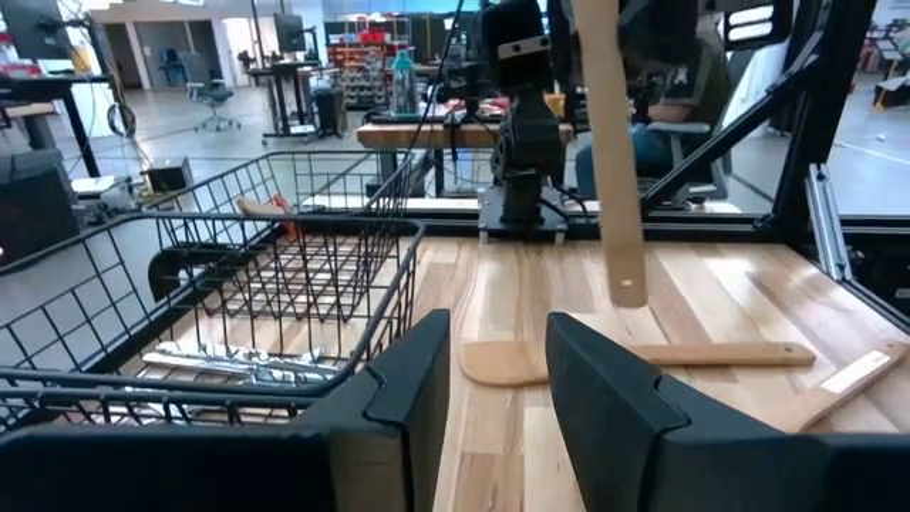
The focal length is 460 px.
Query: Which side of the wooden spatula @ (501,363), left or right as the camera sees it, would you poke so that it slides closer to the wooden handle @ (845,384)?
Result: left
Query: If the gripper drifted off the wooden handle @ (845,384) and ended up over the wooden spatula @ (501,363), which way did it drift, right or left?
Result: left
